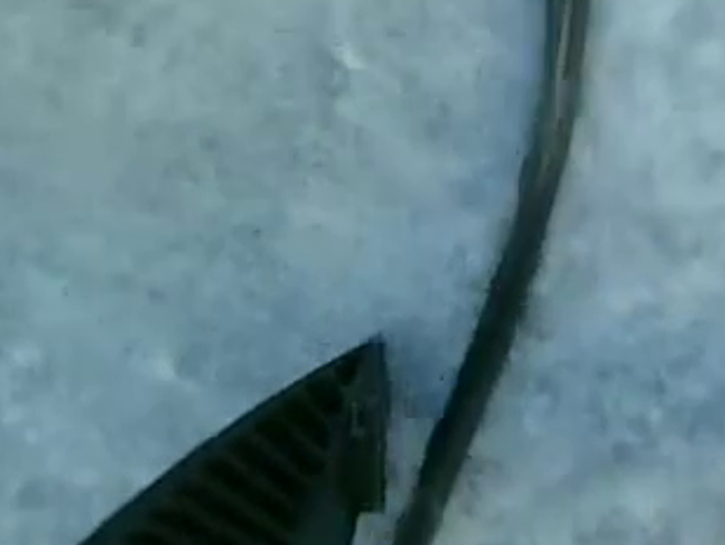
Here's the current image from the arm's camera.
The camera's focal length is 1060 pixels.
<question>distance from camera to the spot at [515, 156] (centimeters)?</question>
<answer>10.7</answer>
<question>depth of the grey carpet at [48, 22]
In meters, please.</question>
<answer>0.108</answer>
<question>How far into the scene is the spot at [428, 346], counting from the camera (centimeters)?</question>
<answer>11.7</answer>
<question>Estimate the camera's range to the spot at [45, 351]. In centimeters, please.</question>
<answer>12.3</answer>
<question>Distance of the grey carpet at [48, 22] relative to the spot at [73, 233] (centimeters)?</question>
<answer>2.3</answer>
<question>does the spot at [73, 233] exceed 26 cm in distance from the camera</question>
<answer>no</answer>
